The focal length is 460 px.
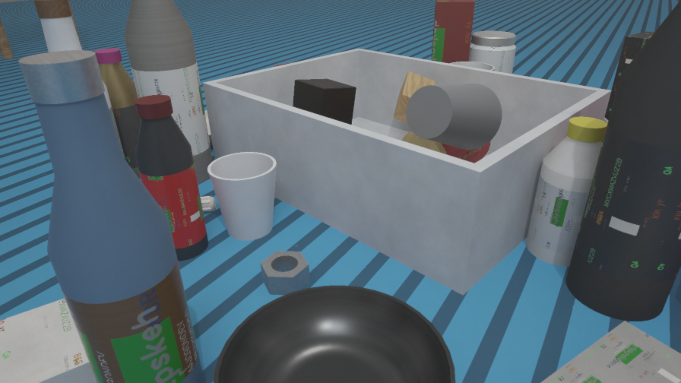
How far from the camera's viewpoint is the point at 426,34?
1608 mm

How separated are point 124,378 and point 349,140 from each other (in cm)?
27.0

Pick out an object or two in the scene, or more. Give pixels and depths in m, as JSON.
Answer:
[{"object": "cup", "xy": [455, 114], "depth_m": 0.444}, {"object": "block", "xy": [325, 98], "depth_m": 0.589}, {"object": "bottle", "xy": [170, 174], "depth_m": 0.413}]

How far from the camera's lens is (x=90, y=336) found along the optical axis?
244mm

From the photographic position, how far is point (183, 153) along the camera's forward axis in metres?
0.416

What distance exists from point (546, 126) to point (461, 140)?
0.084 m

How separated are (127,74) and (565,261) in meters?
0.551

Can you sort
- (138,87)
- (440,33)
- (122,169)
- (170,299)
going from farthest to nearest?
1. (440,33)
2. (138,87)
3. (170,299)
4. (122,169)

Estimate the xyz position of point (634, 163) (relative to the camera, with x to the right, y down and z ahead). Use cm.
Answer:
(20.7, -2.0, 32.4)

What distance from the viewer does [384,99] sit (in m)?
0.769

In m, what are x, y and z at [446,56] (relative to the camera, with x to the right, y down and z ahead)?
(0.177, -0.225, 0.764)

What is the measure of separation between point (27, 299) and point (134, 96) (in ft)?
0.929

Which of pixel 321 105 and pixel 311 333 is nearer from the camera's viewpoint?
pixel 311 333

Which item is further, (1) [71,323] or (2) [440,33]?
(2) [440,33]

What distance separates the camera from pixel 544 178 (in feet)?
1.387

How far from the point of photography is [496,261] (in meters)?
0.439

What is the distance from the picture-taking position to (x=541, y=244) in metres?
0.442

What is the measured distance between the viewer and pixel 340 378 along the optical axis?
0.323m
